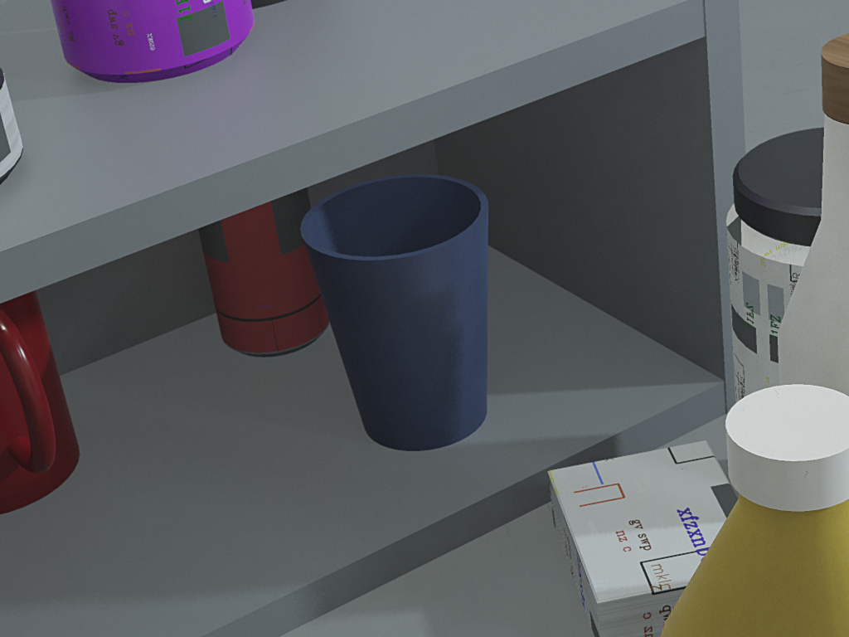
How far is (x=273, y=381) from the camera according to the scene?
0.795 m

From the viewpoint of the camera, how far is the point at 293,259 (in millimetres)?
792

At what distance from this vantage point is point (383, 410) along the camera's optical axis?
720 mm

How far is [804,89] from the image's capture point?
104.4cm

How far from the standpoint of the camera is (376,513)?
69.4 centimetres

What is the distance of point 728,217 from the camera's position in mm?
630

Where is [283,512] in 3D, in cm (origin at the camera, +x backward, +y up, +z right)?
(-70.3, -7.8, -5.7)

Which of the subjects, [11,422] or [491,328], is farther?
[491,328]

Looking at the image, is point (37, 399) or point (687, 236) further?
point (687, 236)

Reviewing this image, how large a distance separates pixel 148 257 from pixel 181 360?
52mm

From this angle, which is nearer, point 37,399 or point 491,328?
point 37,399

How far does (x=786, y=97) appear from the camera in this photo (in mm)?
1038

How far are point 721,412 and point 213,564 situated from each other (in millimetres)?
230

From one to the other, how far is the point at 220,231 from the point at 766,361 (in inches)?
10.69

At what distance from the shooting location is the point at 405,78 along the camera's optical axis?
62.5cm

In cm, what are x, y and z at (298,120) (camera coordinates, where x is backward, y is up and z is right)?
(-60.4, 6.9, -4.4)

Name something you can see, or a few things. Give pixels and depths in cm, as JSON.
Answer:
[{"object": "box", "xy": [638, 532], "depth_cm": 64.3}]

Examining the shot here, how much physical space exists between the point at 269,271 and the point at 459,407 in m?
0.123
